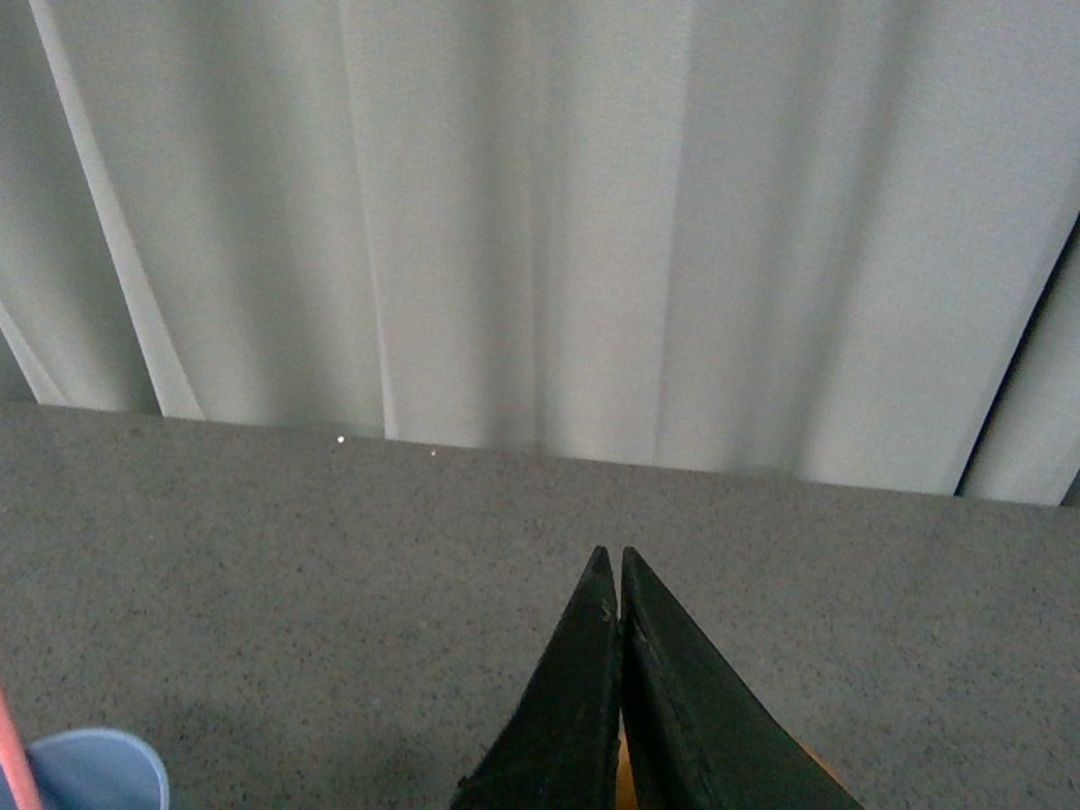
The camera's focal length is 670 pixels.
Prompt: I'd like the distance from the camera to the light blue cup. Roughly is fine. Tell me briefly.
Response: I'd estimate 226 mm.

